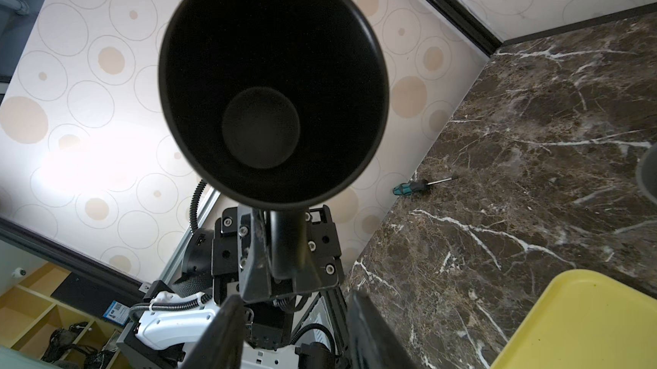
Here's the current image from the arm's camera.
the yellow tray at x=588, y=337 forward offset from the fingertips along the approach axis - 3.8 in
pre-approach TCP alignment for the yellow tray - Right 12.3 in and down 7.7 in
